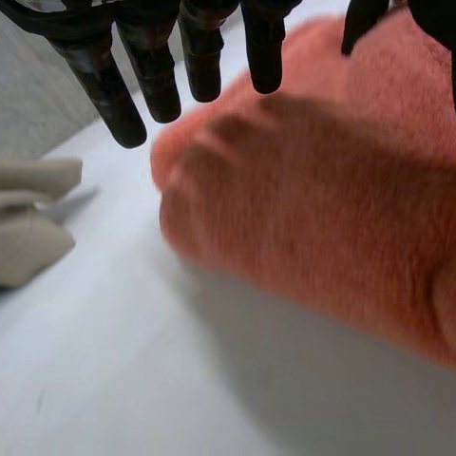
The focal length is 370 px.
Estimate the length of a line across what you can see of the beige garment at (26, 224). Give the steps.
Real size ≈ 8.3 cm
Endpoints: (26, 161), (26, 281)
Size in pixels = 281 - 161 = 120 px
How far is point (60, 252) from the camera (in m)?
0.26
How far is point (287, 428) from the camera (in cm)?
11.8
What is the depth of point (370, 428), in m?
0.11
